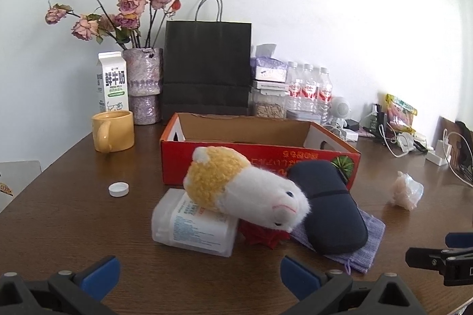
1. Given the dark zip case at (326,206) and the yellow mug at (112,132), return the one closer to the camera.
dark zip case
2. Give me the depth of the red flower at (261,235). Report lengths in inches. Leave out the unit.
10
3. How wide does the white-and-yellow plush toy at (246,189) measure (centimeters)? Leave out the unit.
5
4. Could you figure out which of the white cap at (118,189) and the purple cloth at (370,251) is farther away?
white cap
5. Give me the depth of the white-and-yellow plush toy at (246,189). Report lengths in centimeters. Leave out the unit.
21
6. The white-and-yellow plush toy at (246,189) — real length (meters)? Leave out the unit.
0.12
